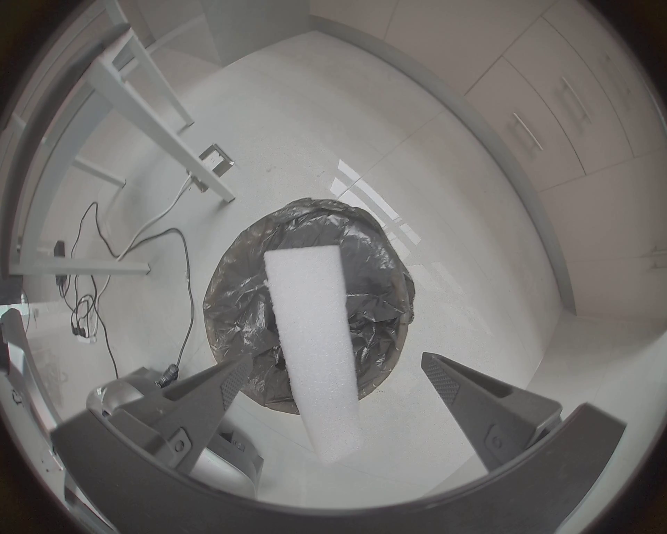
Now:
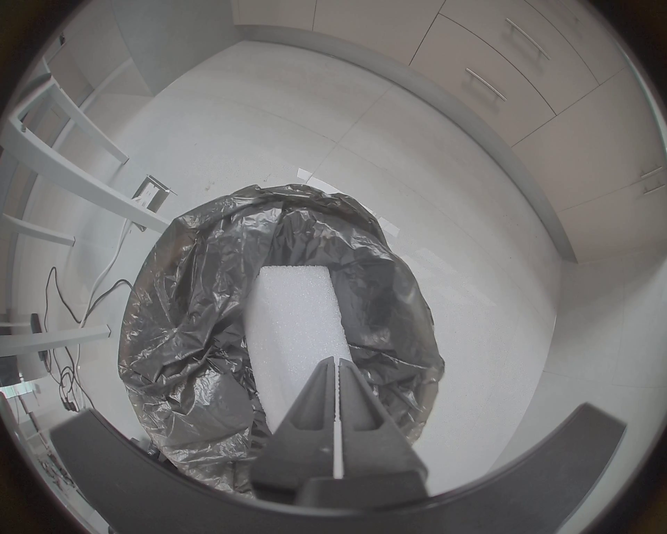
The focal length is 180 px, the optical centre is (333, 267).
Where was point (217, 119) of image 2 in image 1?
[284, 107]
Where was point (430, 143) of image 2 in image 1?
[466, 170]
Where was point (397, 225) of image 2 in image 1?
[419, 236]
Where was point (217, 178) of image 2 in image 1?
[279, 163]
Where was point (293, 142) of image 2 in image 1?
[348, 146]
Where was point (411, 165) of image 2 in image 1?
[444, 187]
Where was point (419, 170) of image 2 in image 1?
[450, 193]
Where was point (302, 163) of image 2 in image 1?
[354, 165]
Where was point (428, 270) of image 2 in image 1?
[436, 280]
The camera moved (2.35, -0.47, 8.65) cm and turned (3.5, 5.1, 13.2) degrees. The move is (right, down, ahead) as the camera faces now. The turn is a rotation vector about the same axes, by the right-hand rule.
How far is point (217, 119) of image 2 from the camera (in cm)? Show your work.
In image 1: (284, 107)
Lens distortion: too large to triangulate
Depth ≈ 34.9 cm
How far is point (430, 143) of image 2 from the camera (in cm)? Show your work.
In image 1: (466, 170)
Lens distortion: too large to triangulate
Depth ≈ 45.2 cm
